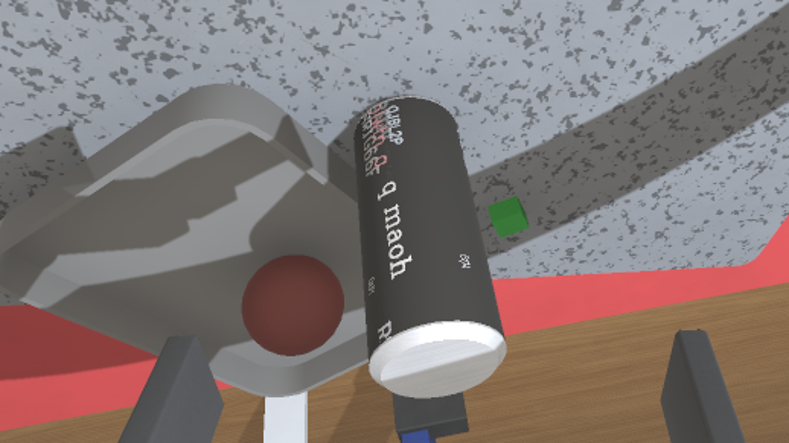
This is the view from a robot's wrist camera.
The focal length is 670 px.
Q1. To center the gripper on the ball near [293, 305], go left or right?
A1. left

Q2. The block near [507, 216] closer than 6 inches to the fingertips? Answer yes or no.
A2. no

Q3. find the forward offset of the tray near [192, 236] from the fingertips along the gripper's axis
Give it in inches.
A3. 7.5 inches

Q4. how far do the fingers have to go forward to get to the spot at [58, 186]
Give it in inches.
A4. 6.7 inches

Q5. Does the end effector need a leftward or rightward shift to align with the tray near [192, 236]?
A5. left

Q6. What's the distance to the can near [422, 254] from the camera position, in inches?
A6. 10.2 inches

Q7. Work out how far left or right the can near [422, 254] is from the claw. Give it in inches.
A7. left: 0.5 inches

